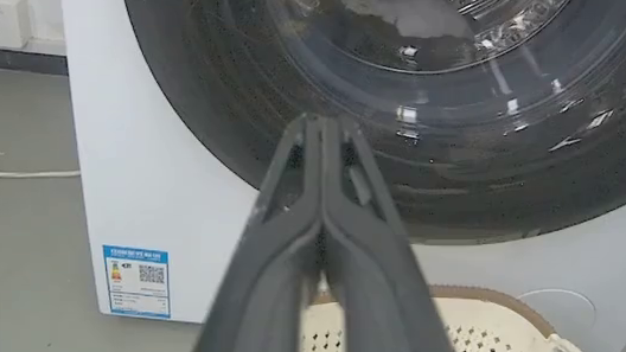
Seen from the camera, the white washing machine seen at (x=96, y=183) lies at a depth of 565 mm.
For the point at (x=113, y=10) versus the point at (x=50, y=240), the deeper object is the point at (x=50, y=240).
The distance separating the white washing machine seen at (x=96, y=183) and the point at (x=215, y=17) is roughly 228 mm.
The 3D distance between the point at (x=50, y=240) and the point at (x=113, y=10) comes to 465 mm.
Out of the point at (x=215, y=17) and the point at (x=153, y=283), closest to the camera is the point at (x=215, y=17).
